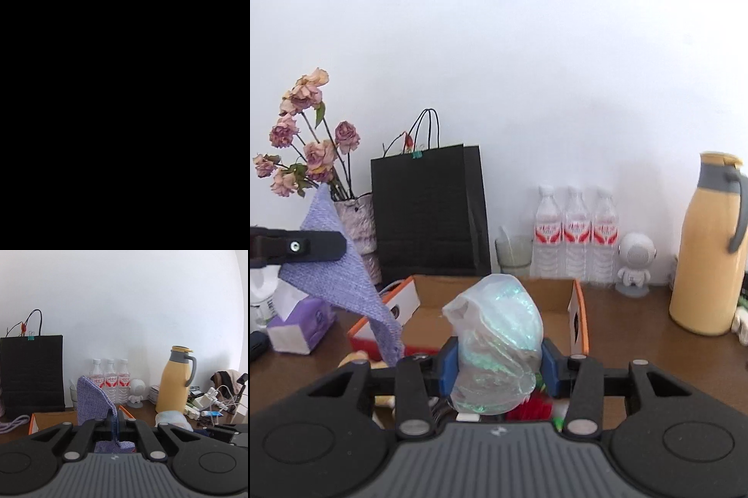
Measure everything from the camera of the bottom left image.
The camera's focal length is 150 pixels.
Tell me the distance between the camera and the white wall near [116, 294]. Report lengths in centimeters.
approx. 57.9 centimetres
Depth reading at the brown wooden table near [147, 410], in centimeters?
approx. 66.8 centimetres
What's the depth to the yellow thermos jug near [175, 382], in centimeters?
approx. 57.0 centimetres
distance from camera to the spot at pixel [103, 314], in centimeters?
approx. 58.2 centimetres
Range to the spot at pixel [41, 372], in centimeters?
approx. 44.5 centimetres
